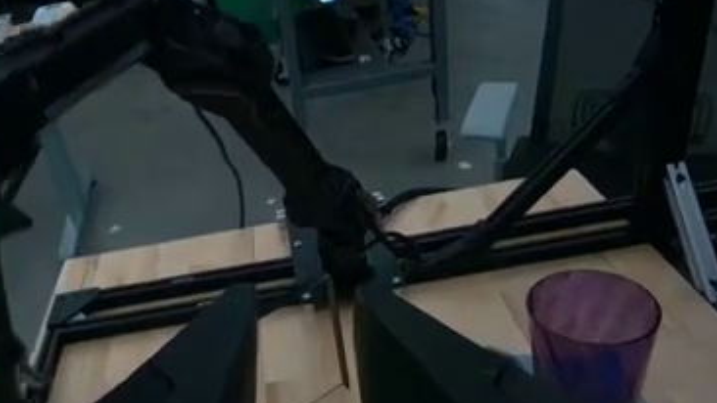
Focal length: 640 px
Query: Say the depth of pixel <61, 153>.
Result: 8.4ft.
Query: Is it pixel <394, 358> or pixel <682, 378> that's farther from the camera?
Result: Pixel <682, 378>.
Query: Looking at this photo, is pixel <373, 229> farther from the camera than pixel <600, 12>?
Result: Nope.
Query: how far apart pixel <61, 153> and pixel <373, 229>
Result: 7.3ft.
Query: camera to pixel <451, 118> distance pls
Result: 10.0ft.
Query: Are the camera and pixel <445, 89> separated by more than 5ft?
Result: Yep.
Query: Estimate the distance that separates pixel <600, 12> and pixel <451, 118>.
Result: 4.8ft.
